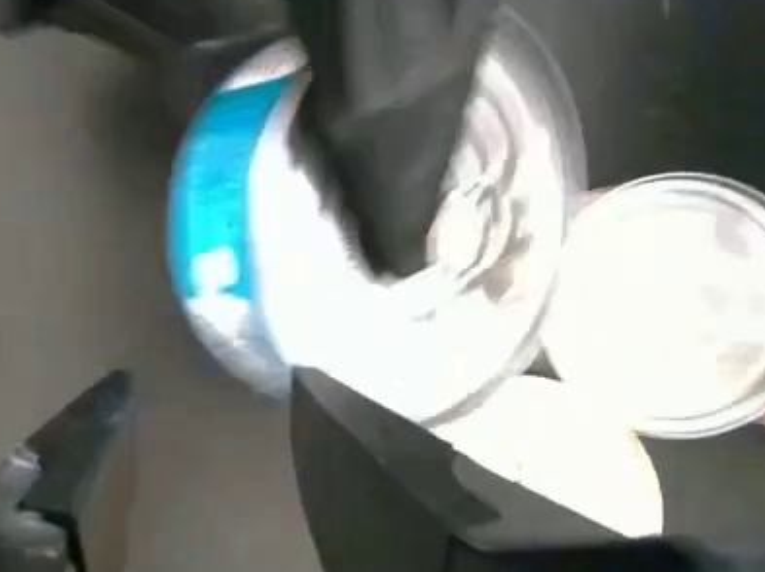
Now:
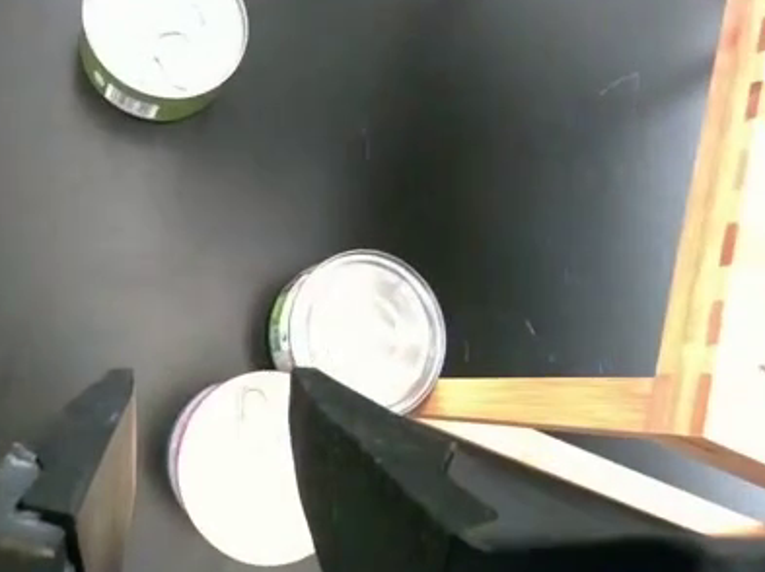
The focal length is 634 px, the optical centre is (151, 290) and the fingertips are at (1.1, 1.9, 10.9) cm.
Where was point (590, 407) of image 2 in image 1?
out of view
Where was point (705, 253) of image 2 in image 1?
out of view
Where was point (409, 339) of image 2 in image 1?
[747, 336]
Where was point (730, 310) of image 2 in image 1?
out of view
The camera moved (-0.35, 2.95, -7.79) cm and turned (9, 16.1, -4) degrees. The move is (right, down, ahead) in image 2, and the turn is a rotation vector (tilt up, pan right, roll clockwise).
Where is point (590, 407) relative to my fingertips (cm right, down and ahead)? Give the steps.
In image 1: out of view, so can't triangulate
Estimated depth ≈ 22.9 cm
Right of the camera ≈ 16.1 cm
Down from the camera ≈ 4.3 cm
Offset = (right, down, depth) − fingertips = (16.1, 4.3, 22.9) − (1.1, 1.9, 10.9) = (15.0, 2.4, 12.0) cm
Between the fingers? no
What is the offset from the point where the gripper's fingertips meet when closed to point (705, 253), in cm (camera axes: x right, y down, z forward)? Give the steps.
In image 1: out of view, so can't triangulate
Estimated depth ≈ 20.7 cm
Right of the camera ≈ 18.4 cm
Down from the camera ≈ -1.2 cm
Offset = (right, down, depth) − fingertips = (18.4, -1.2, 20.7) − (1.1, 1.9, 10.9) = (17.3, -3.1, 9.8) cm
Between the fingers? no
